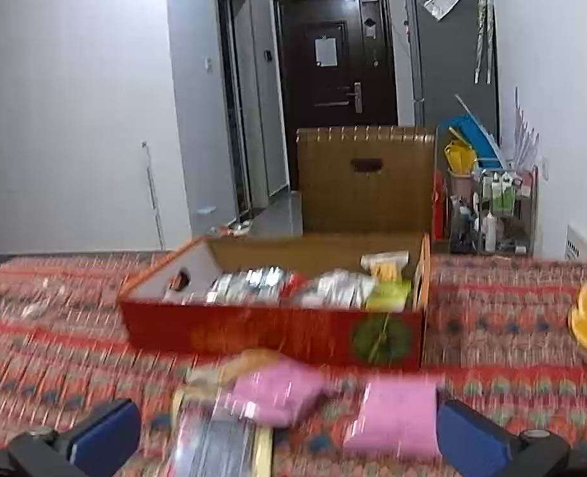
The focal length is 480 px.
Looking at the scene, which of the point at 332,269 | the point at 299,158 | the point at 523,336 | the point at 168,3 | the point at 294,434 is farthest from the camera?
the point at 168,3

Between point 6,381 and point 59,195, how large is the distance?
10.414 feet

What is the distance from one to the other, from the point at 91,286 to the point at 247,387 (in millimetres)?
457

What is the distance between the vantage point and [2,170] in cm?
333.9

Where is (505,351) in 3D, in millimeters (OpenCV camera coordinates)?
(218, 112, 444)

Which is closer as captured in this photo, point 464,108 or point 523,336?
point 523,336

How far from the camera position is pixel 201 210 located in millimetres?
3216

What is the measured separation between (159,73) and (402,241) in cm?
261.4

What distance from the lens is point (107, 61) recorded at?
112.17 inches

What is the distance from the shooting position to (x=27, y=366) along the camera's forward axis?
488 mm

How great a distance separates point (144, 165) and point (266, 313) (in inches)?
109.98

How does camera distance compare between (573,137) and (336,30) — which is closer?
(573,137)

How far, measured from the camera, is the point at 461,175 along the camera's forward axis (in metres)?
2.551

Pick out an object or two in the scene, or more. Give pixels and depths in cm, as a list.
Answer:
- yellow-edged pack [219,463]: 31.5 cm
- patterned tablecloth [511,292]: 57.7 cm
- red snack box [276,324]: 44.8 cm

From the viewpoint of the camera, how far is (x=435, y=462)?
30.9cm

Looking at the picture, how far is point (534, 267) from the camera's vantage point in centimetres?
65.6

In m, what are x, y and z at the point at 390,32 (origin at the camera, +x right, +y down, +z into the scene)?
(0.960, -2.079, 4.387)

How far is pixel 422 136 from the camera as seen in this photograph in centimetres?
126.0
